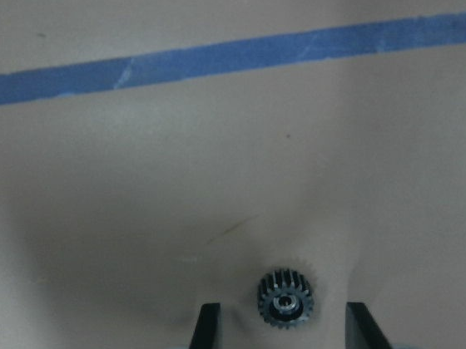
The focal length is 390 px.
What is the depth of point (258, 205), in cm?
14.7
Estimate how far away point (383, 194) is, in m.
0.147
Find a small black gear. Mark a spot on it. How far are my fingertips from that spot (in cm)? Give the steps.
Where the fingertips would meet: pixel (282, 324), depth ~ 16.0 cm
Small black gear: pixel (285, 292), depth ~ 15.1 cm
Forward = object depth - fingertip depth = 15.1 - 16.0 = -0.9 cm
Right of the fingertips ~ 0.0 cm
Down from the fingertips ~ -1.6 cm
Straight-line distance = sqrt(forward**2 + right**2 + down**2) = sqrt((-0.9)**2 + 0.0**2 + (-1.6)**2) = 1.8 cm
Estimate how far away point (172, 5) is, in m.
0.125
